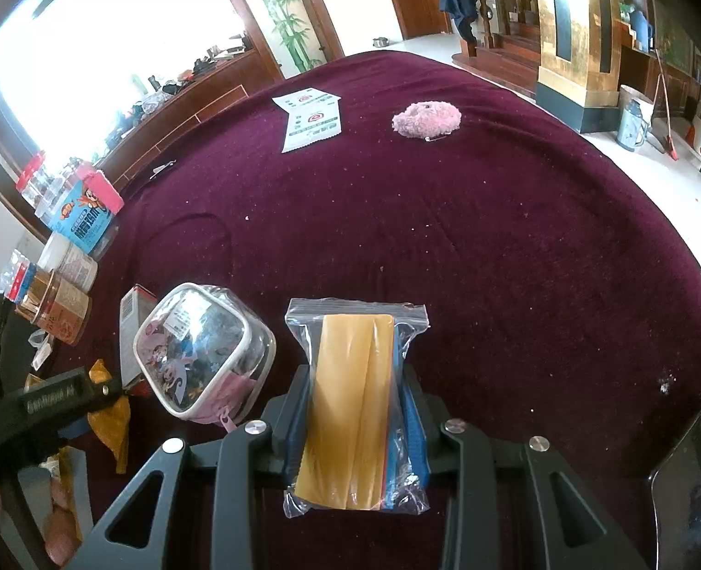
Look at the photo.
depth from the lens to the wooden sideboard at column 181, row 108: 74.9 centimeters
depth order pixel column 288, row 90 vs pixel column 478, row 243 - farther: Pixel column 288, row 90
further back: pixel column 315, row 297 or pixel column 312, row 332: Pixel column 315, row 297
